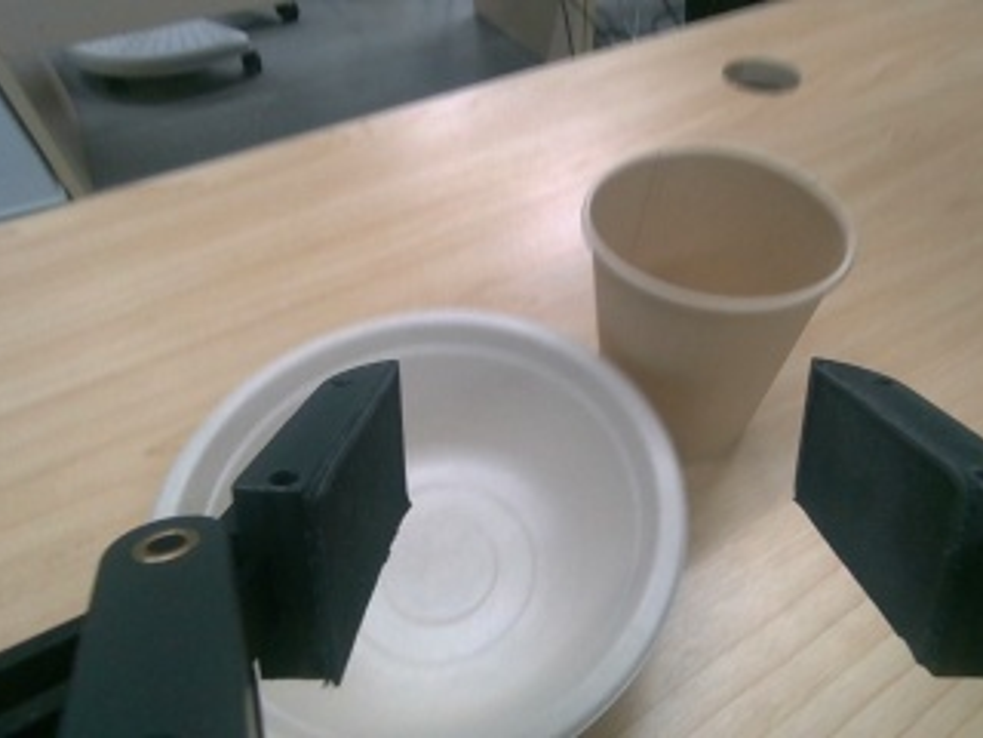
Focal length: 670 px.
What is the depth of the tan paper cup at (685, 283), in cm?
20.5
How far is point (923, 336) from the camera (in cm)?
26.9
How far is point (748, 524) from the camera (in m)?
0.213
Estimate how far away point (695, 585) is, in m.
0.200
